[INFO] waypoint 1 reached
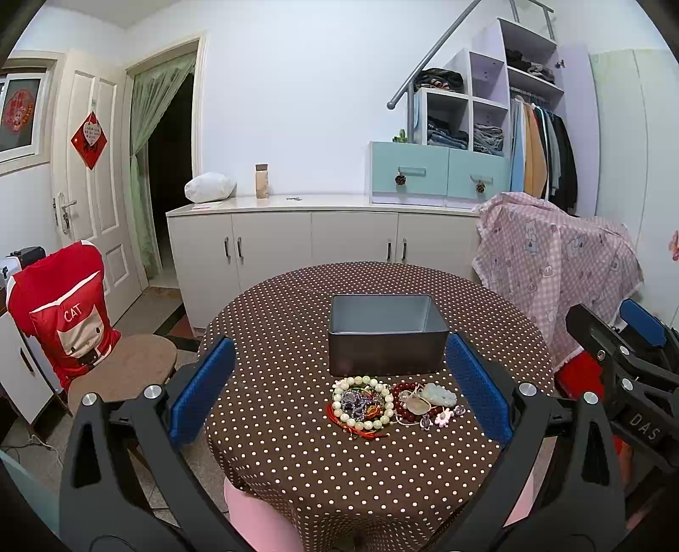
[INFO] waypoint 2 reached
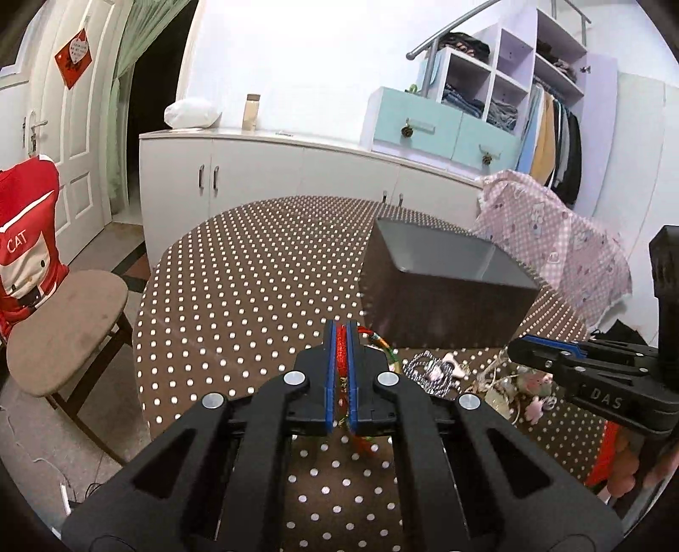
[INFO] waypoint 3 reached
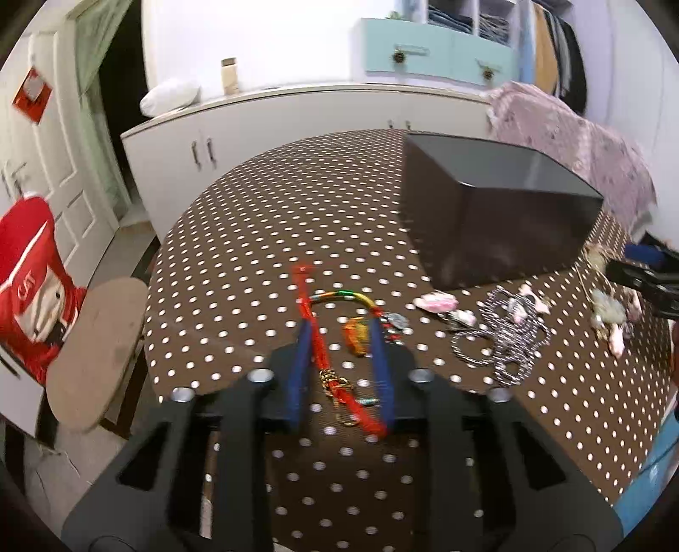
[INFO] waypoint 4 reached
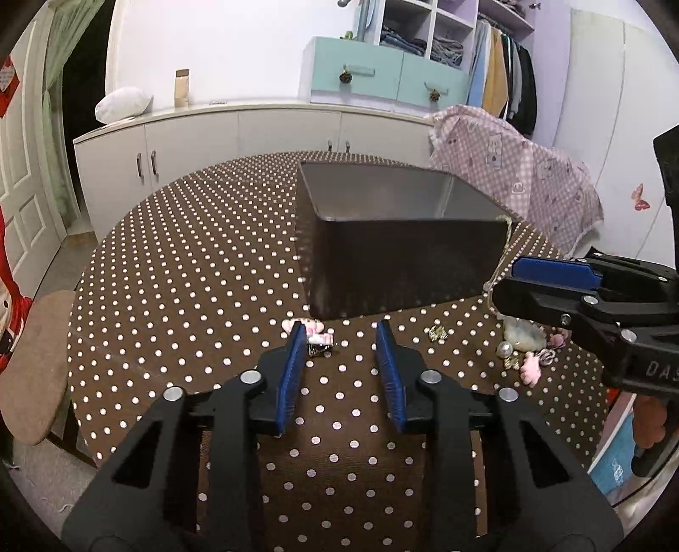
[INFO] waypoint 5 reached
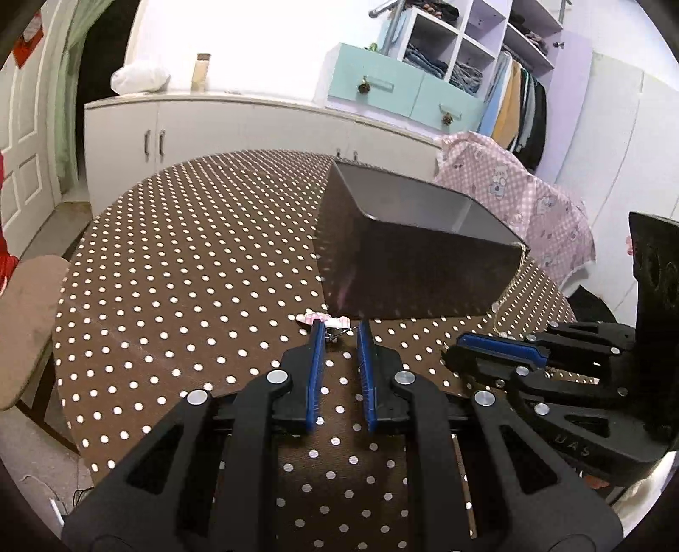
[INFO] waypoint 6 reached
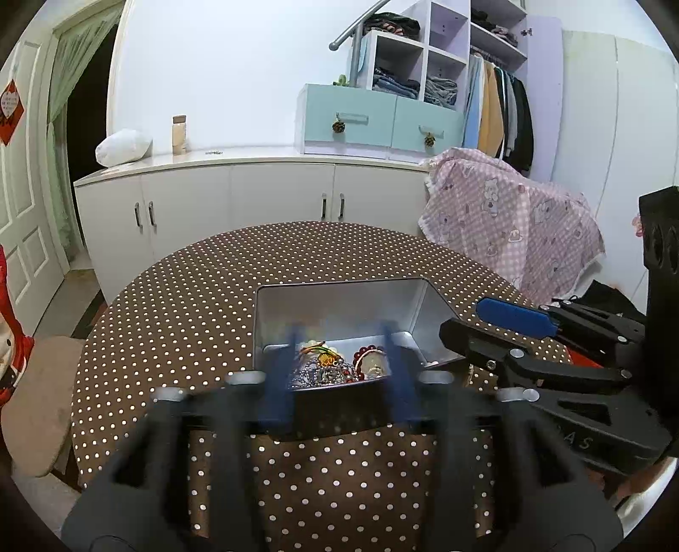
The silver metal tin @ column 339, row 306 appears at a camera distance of 8.2 inches.
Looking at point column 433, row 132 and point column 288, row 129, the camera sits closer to point column 433, row 132.
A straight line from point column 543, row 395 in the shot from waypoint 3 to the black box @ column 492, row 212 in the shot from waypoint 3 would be 3.8 inches long.
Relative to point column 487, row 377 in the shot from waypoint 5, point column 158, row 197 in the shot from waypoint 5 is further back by 3.7 inches.
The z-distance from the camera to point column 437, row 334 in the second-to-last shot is 6.4 inches.
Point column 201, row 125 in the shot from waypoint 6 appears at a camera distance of 41.8 inches.
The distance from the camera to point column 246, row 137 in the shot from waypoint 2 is 34.0 inches.
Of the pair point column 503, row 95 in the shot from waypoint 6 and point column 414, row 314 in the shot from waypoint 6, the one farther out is point column 503, row 95 in the shot from waypoint 6.
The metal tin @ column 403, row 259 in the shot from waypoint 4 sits 5.4 inches from the camera.
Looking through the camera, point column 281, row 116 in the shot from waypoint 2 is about 48.2 inches away.
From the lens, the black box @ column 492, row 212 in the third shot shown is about 4.4 inches away.
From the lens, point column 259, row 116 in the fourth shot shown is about 30.7 inches away.
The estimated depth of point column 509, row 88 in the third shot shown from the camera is 28.8 inches.
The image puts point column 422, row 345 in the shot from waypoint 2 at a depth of 7.4 inches.
